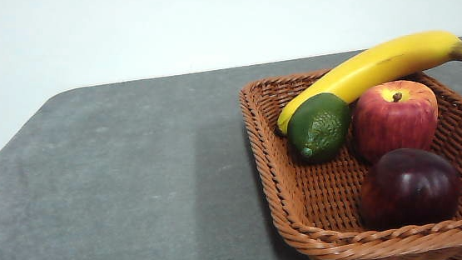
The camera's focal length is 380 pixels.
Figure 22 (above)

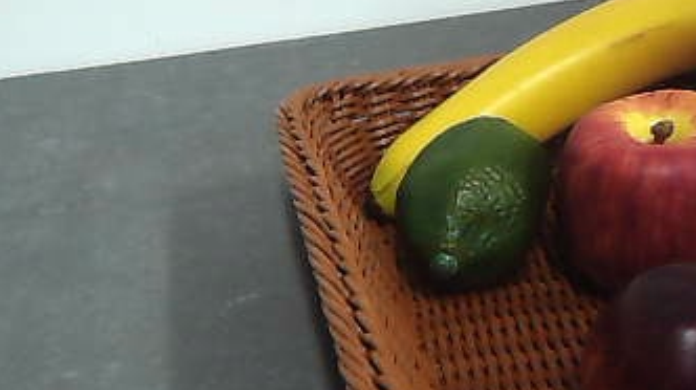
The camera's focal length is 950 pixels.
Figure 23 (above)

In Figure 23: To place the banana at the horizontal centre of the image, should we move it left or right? left
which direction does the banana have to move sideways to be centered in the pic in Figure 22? left
